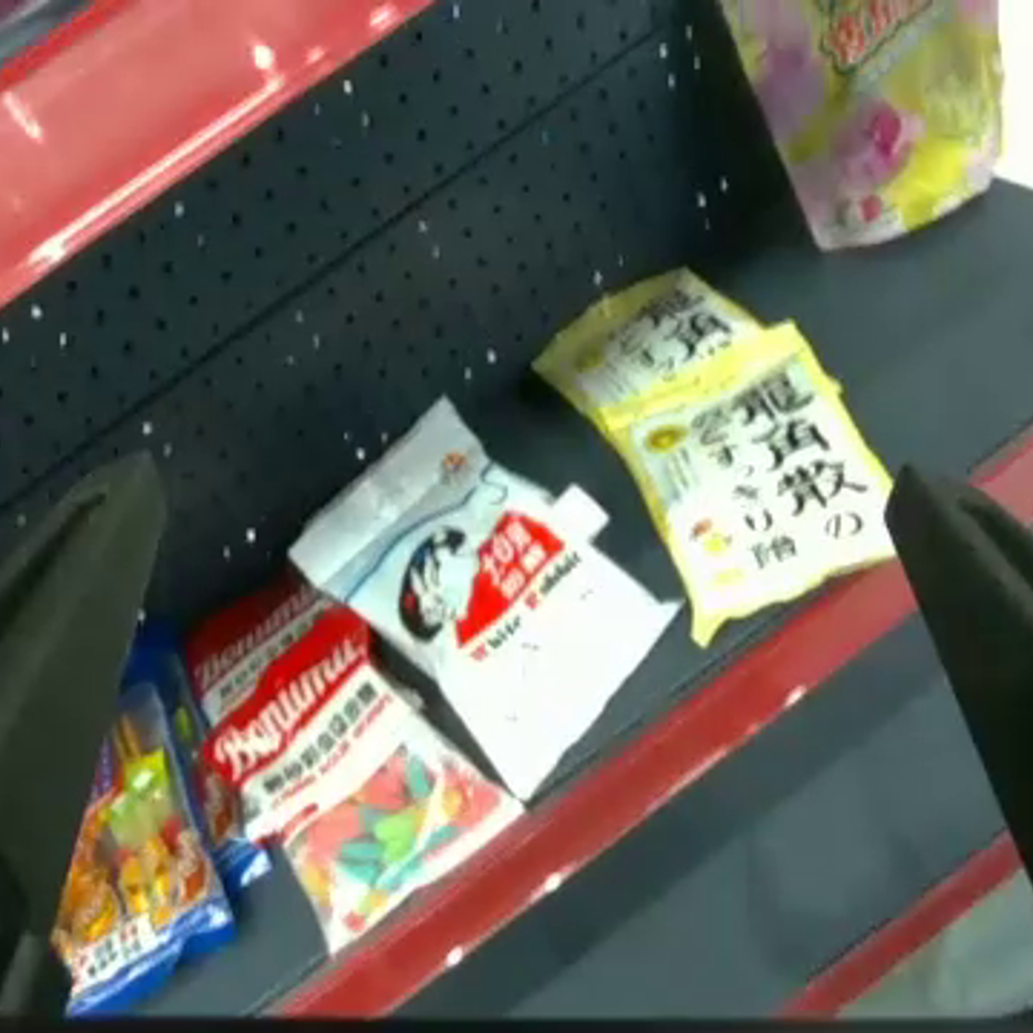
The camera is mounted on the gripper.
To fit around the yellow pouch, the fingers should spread 12.4 centimetres.
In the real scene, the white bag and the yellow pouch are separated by 16.6 centimetres, point to point.
